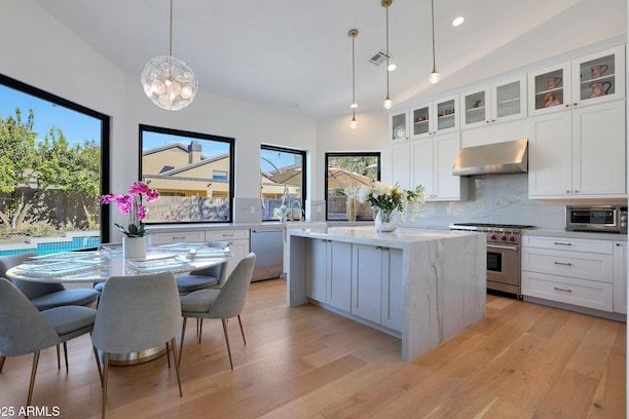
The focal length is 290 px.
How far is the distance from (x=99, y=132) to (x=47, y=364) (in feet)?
8.14

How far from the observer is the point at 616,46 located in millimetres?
2878

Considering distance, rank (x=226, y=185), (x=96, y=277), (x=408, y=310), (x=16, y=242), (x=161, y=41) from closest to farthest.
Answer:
1. (x=96, y=277)
2. (x=408, y=310)
3. (x=16, y=242)
4. (x=161, y=41)
5. (x=226, y=185)

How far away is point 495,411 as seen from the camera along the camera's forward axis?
1569 mm

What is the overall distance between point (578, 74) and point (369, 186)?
265cm

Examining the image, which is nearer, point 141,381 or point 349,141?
point 141,381

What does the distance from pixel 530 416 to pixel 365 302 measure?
1.31 metres

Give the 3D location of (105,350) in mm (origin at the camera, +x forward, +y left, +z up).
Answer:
(1530, 1107, -749)

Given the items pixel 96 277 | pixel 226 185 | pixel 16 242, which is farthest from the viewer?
pixel 226 185

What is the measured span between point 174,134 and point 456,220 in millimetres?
4423

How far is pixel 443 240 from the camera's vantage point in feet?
7.76

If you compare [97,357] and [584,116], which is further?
[584,116]

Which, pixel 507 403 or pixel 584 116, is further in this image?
pixel 584 116

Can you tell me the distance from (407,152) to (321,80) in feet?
5.88

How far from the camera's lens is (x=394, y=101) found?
5146 mm

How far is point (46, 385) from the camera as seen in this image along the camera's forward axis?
70.1 inches

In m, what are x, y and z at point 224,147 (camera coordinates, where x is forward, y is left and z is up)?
(4.69, 1.45, 1.00)

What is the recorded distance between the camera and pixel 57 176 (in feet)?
9.46

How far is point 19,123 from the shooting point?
8.23ft

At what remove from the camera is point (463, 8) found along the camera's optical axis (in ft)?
10.4

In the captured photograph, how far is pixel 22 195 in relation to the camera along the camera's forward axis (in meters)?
2.55

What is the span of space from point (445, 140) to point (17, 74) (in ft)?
15.5

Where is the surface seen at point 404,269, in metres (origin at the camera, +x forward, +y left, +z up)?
(2.09, -0.65, -0.44)
